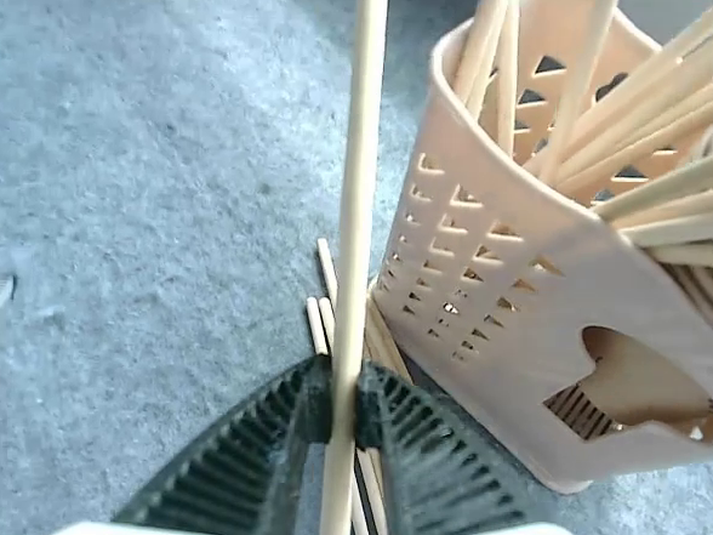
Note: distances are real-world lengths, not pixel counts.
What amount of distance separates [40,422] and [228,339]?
0.285 ft

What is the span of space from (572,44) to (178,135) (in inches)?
8.89

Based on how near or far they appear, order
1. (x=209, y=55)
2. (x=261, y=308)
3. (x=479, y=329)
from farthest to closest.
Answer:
(x=209, y=55) > (x=261, y=308) > (x=479, y=329)

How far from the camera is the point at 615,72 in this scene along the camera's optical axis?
0.600 ft

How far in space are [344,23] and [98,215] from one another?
8.33 inches

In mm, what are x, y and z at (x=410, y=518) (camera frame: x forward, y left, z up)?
(81, -8, -37)

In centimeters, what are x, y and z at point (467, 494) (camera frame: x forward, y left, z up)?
(8.5, -1.7, -3.6)

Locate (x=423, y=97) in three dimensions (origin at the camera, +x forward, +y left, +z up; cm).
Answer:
(36.3, -4.5, 11.3)

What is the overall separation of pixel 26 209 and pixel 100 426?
12.4 cm

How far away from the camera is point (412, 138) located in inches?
13.62

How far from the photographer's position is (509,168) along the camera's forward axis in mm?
143

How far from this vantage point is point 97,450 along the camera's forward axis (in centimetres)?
24.4

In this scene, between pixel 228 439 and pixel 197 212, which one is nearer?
pixel 228 439

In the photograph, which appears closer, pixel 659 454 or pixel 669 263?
pixel 669 263

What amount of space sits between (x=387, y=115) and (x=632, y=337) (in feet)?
0.764

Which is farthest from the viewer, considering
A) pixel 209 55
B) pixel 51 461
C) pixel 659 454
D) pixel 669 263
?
pixel 209 55

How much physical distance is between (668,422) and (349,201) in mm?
133

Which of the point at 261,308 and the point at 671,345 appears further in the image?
the point at 261,308

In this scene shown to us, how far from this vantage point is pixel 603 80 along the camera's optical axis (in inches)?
7.36

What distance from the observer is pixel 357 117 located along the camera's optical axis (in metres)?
0.114

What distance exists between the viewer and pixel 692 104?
0.159 m

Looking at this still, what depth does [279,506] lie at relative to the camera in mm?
86

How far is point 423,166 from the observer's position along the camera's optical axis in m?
0.176
